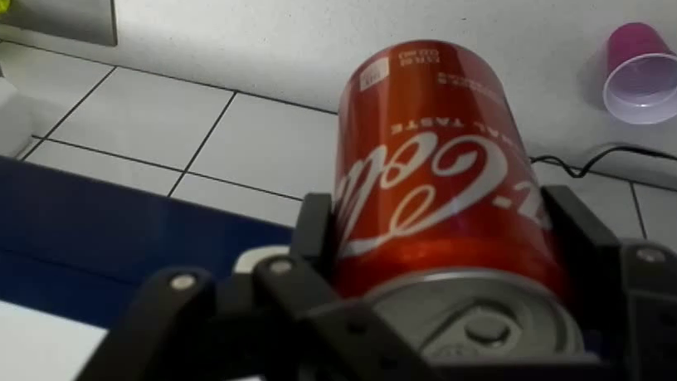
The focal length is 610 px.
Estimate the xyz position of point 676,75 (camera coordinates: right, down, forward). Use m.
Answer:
(0.389, -0.132, 0.701)

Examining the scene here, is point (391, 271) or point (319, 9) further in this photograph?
point (319, 9)

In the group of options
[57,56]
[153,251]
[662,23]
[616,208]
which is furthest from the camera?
[57,56]

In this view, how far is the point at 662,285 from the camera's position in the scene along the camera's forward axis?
0.377 feet

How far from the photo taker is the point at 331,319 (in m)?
0.10

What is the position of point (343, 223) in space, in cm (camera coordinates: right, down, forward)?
(0.1, 0.8, 15.2)

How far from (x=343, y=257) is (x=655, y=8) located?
0.74 m

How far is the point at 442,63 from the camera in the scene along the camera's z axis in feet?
0.58

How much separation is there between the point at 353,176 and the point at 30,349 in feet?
0.54

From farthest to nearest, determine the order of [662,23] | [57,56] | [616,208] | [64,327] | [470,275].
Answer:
[57,56], [616,208], [662,23], [64,327], [470,275]

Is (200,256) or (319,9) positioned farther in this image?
(319,9)

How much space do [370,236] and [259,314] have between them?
35mm

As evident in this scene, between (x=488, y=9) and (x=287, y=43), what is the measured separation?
0.931ft

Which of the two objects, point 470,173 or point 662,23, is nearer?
point 470,173

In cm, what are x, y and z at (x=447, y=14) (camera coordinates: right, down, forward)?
(14.4, -23.3, 79.3)

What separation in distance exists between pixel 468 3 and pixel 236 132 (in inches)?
14.46

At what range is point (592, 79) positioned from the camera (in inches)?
32.00

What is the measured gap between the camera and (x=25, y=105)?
0.78 m

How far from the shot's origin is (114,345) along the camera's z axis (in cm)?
10.0

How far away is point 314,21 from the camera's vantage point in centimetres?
83.8

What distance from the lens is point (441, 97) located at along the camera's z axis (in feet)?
0.54

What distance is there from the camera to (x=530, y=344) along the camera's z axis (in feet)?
0.44

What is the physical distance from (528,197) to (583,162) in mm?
818
